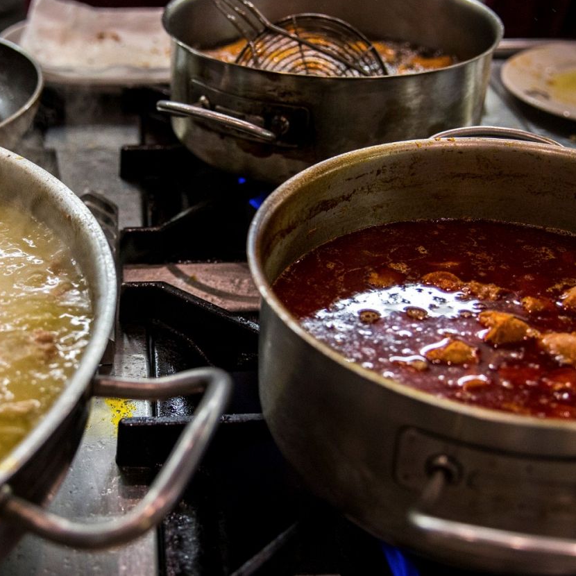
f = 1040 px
I'd like the distance from the camera to the white plate at x=93, y=73. Say it as you would aloud.
=> Forty inches
Distance from the white plate at x=93, y=73 to the stainless steel pot at x=311, y=103? Say it as you would aloud.
=> Thirteen inches
